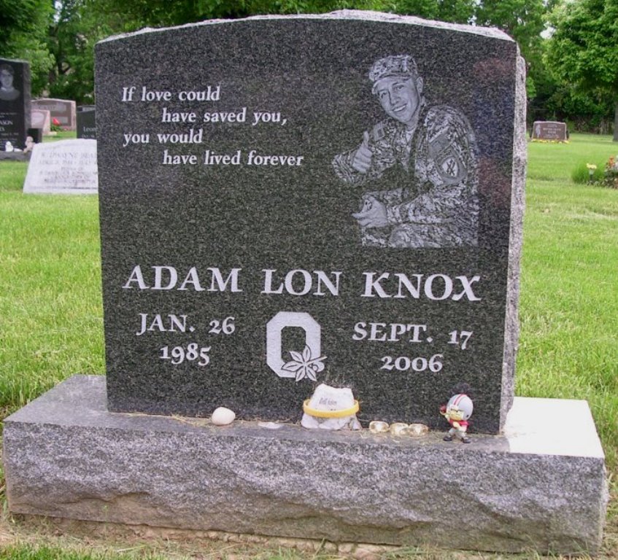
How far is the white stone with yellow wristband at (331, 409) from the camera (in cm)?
264.1
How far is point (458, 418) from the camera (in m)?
2.557
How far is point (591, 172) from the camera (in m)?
13.625
